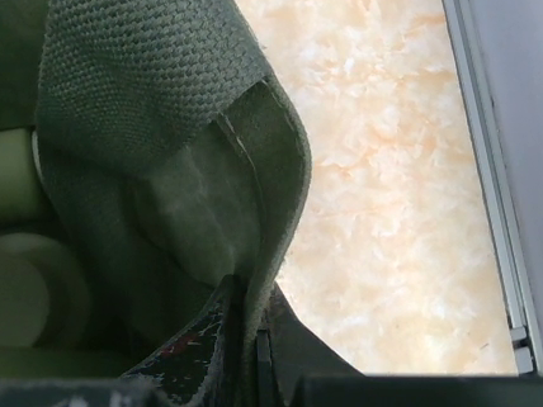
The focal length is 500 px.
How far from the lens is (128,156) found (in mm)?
148

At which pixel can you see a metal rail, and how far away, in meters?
(480, 152), 0.446 meters

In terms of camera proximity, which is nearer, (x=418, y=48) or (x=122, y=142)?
(x=122, y=142)

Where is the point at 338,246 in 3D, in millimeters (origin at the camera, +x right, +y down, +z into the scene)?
(53, 35, 398)

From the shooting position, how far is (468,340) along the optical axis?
0.415m

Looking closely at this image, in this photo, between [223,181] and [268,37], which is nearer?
[223,181]

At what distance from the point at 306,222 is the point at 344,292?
0.208ft

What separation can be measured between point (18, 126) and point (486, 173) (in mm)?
374

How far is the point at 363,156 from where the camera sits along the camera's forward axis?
412 millimetres

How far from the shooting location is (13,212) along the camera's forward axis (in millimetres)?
290

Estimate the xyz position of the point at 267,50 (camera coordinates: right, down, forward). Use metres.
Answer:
(-0.004, -0.124, 0.405)

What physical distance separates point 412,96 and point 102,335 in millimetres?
317

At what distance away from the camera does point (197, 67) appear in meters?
0.098

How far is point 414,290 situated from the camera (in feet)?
1.341

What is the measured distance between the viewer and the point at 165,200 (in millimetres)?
165

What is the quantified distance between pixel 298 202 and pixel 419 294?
334mm

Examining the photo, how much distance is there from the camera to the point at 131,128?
134 millimetres

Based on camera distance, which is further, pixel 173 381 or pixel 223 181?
pixel 223 181
